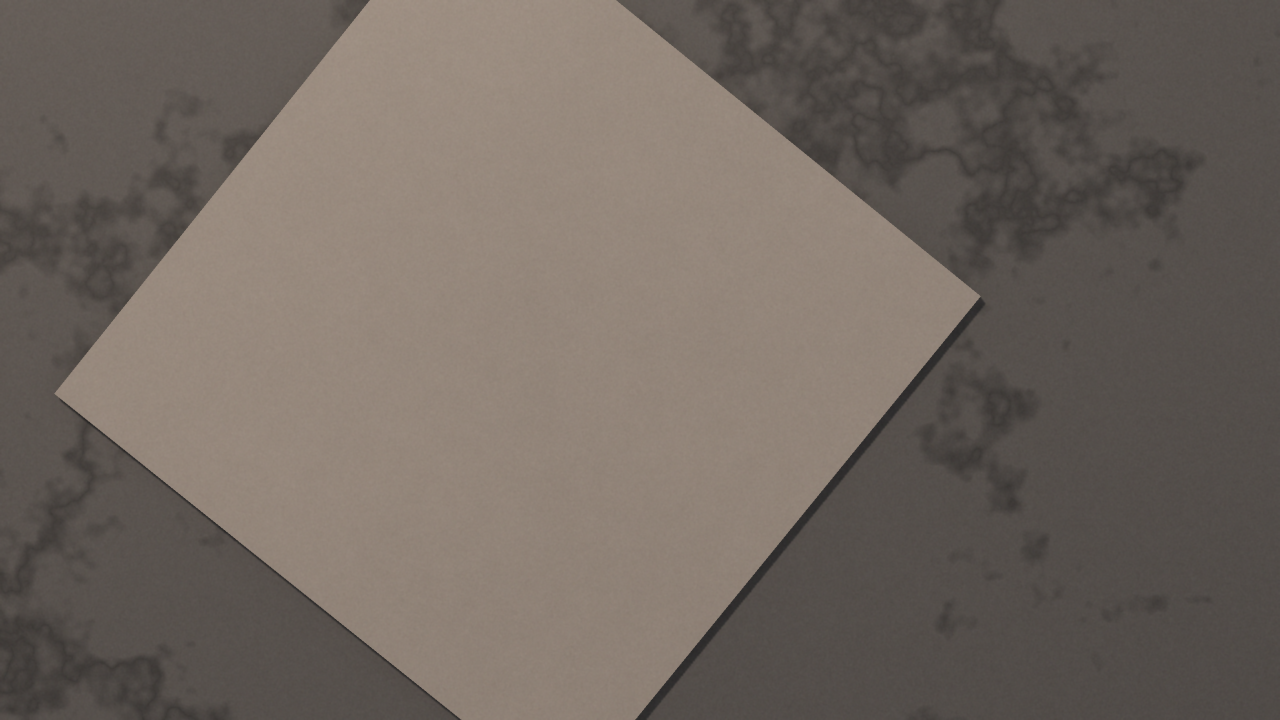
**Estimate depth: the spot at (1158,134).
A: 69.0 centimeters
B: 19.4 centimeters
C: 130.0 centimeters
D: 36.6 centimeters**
A

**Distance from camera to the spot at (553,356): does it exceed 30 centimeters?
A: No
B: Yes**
B

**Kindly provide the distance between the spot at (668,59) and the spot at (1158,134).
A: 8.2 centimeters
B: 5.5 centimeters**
A

